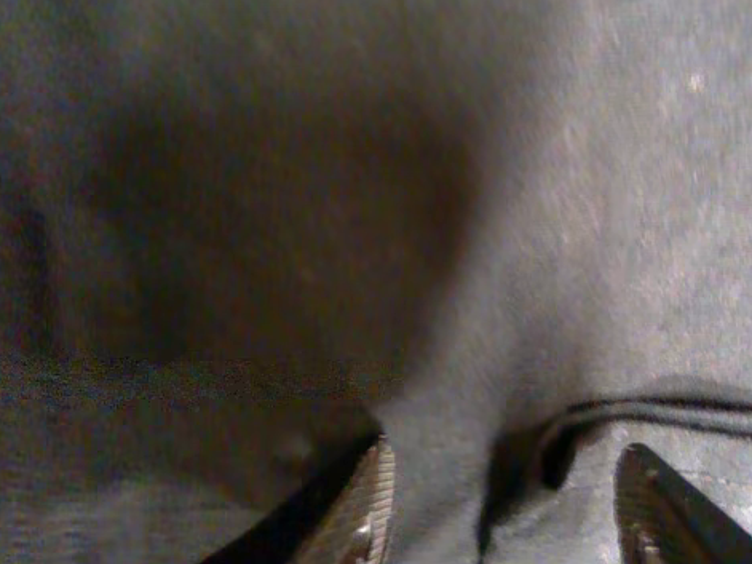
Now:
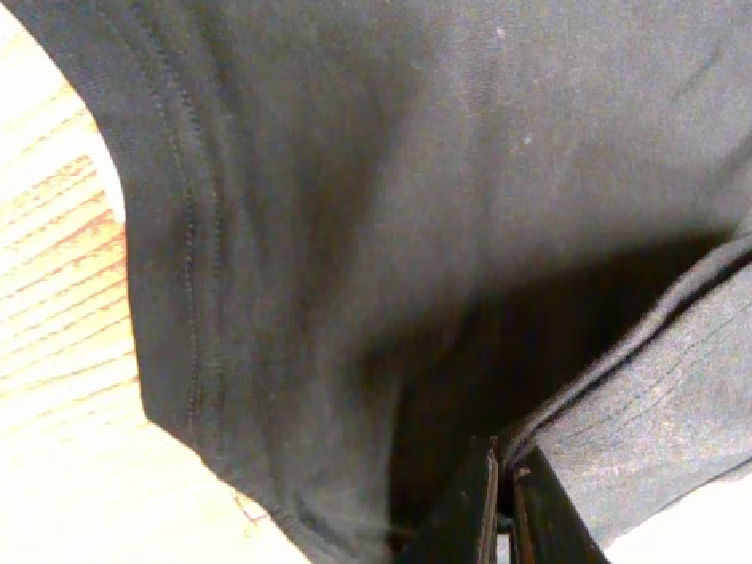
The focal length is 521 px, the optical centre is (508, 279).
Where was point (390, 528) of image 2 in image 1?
out of view
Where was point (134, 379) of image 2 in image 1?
out of view
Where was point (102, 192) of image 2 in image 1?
out of view
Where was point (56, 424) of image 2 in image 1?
out of view
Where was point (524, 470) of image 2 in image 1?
on the gripper
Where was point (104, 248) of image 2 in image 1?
out of view
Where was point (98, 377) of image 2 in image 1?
out of view
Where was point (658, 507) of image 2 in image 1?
out of view
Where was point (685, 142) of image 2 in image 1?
out of view
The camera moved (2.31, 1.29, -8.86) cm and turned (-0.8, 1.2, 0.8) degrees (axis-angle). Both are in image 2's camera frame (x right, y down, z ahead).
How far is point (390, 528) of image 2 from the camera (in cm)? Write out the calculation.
Match in image 1: out of view, so can't triangulate
Depth ≈ 21.6 cm
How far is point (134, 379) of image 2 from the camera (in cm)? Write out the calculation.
Match in image 1: out of view, so can't triangulate
Depth ≈ 17.5 cm
